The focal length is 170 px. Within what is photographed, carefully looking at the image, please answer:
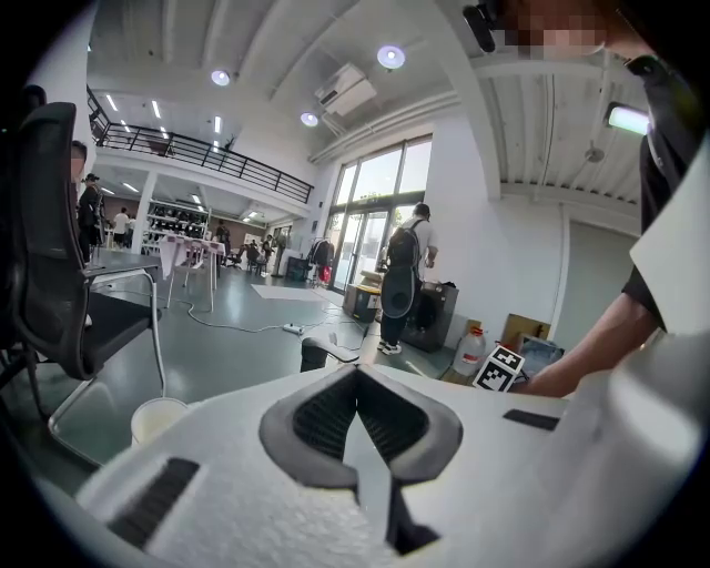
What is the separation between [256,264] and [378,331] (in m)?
4.005

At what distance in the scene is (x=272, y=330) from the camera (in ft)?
5.172

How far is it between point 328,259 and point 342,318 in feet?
7.799

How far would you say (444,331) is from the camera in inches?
78.70

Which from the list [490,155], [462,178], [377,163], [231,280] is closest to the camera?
[490,155]

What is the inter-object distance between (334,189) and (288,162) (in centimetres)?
193.9

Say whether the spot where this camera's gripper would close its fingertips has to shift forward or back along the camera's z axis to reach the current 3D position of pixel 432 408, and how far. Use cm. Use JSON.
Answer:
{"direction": "back", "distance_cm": 5.2}

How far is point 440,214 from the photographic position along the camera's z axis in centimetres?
259.4

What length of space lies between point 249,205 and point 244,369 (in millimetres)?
6210

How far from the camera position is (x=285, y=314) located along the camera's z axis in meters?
2.103

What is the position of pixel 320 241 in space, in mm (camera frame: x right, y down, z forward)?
(-959, -1142, 4555)

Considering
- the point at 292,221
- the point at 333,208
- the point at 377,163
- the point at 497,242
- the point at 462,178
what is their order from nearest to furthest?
the point at 497,242
the point at 462,178
the point at 377,163
the point at 333,208
the point at 292,221

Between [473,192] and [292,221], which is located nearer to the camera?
[473,192]

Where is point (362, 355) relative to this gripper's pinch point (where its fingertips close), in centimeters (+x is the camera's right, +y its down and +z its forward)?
(6.8, 65.9, 143.0)

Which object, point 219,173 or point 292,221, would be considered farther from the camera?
point 292,221

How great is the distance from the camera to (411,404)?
6.3 centimetres

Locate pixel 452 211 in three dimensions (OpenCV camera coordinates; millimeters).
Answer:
(1639, -1190, 2458)

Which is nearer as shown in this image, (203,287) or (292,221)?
(203,287)

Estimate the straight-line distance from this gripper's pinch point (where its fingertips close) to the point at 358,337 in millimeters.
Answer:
1955

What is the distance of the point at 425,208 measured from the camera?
5.518 feet

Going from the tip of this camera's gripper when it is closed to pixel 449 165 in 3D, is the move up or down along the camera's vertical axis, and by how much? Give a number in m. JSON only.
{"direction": "up", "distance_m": 2.202}

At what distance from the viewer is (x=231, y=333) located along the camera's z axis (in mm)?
1260

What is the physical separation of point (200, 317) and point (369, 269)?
336.8cm

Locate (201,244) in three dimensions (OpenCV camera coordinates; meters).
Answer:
(-1.467, -0.360, 1.256)

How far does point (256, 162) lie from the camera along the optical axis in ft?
13.921

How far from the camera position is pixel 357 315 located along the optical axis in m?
2.694

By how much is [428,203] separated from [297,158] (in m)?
5.046
